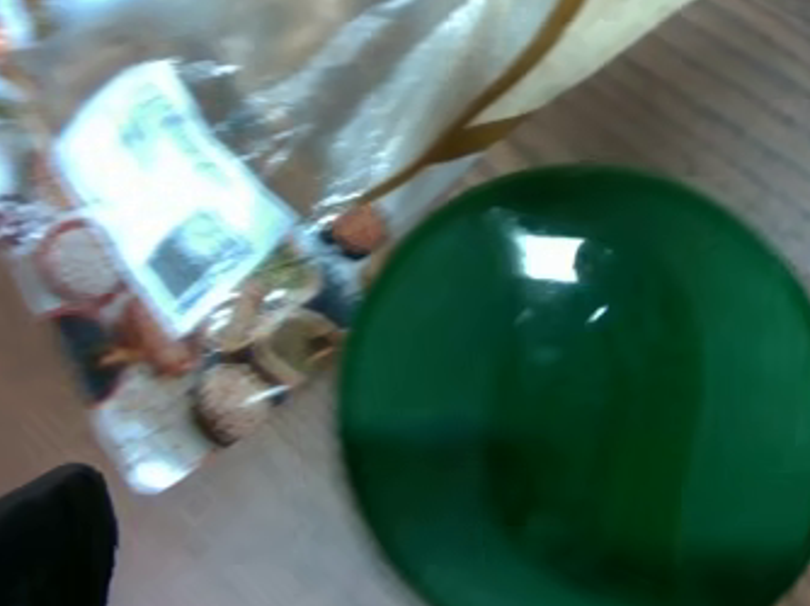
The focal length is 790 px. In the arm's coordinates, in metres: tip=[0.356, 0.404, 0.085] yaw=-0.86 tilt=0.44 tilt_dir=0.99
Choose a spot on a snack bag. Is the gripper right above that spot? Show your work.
Snack bag: at (212, 3)
Going straight down, the gripper lands at: (525, 489)
Gap right in the image ≈ -0.078 m
Gap up in the image ≈ 0.083 m
Image right, in the arm's axes = (cos(yaw), sin(yaw)) = (cos(-0.86), sin(-0.86)) = (0.652, -0.758)
Image up, in the arm's axes = (-sin(yaw), cos(yaw)) = (0.758, 0.652)
Move = gap right · image right + gap up · image up = -0.078 · (0.652, -0.758) + 0.083 · (0.758, 0.652) = (0.012, 0.113) m
Target = tip + move = (0.356, 0.404) + (0.012, 0.113) = (0.368, 0.517) m
Length of the move = √(0.012² + 0.113²) = 0.114 m
Lined up (within 0.02 m)? 0.114 ≥ 0.02, so no
